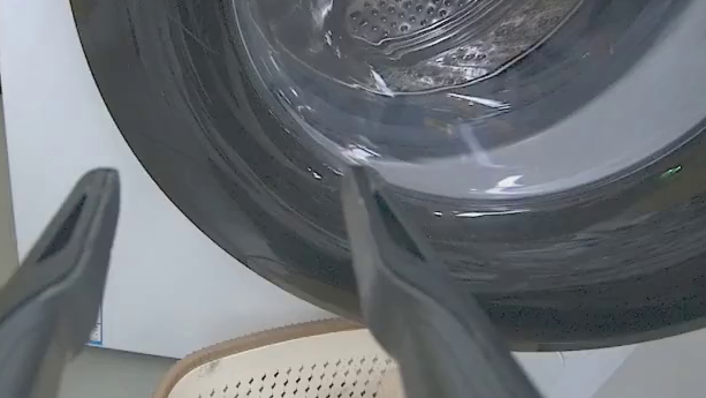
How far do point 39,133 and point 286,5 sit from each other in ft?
0.732

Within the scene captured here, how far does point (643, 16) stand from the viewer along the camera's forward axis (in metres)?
0.432

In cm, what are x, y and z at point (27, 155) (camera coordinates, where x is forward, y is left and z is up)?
(43.0, 27.0, 3.4)

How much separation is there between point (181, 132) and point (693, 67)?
1.238ft

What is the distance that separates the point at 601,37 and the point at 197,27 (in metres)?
0.300

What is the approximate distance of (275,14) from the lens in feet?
1.349

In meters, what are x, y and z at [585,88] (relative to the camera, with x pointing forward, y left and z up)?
(0.465, -0.175, 0.085)

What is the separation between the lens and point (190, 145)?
15.83 inches

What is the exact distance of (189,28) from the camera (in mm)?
363

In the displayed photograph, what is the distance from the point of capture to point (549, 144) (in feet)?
1.567

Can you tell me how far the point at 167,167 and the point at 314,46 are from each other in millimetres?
149

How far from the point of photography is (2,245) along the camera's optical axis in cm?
69.7

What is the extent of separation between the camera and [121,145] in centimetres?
43.2

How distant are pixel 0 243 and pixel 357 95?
553mm

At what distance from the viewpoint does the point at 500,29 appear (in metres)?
0.455

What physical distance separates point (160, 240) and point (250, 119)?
0.530 feet

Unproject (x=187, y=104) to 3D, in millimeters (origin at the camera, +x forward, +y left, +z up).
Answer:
(385, 117, 66)

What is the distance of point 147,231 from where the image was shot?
489mm
